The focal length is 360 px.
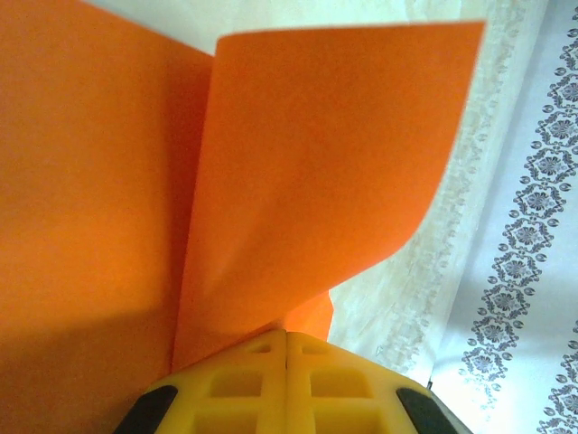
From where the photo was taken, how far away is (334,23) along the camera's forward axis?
0.268 feet

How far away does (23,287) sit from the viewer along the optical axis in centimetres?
4.4

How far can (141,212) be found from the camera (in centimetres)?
5.4

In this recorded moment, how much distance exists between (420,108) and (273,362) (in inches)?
2.22

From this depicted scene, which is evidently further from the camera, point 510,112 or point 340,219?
point 510,112

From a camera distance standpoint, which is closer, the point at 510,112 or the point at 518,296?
the point at 510,112

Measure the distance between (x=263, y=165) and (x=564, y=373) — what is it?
72.3cm

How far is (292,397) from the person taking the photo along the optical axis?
0.061m

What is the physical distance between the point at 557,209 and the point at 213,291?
2.235ft

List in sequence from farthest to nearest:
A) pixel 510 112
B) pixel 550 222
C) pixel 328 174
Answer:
pixel 550 222, pixel 510 112, pixel 328 174

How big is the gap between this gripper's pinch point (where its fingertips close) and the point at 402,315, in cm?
17.4

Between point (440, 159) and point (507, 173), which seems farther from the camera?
point (507, 173)

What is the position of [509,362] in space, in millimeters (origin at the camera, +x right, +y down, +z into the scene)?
(389, 244, 603)

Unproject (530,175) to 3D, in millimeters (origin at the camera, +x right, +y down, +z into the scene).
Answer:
(415, -74, 589)

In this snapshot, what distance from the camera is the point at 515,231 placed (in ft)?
1.969

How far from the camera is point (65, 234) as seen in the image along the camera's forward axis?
4.5cm

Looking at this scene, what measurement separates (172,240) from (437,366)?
72.9 centimetres

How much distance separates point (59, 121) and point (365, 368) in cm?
6.7

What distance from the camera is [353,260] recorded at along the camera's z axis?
75mm

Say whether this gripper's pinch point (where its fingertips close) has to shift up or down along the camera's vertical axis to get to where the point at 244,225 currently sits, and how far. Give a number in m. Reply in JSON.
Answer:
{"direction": "up", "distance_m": 0.033}

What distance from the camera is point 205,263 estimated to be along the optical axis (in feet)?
0.215

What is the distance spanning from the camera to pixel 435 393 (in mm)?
666

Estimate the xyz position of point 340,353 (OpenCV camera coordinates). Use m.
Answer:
(0.013, 0.029, 0.078)

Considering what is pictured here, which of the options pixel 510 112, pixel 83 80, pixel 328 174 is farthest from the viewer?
pixel 510 112

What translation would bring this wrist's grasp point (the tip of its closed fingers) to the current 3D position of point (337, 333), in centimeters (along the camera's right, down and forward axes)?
(2.1, 1.1, 4.9)

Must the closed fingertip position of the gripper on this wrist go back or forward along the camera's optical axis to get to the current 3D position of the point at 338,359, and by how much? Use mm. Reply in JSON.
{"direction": "back", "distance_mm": 19}

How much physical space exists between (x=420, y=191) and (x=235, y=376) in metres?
0.052
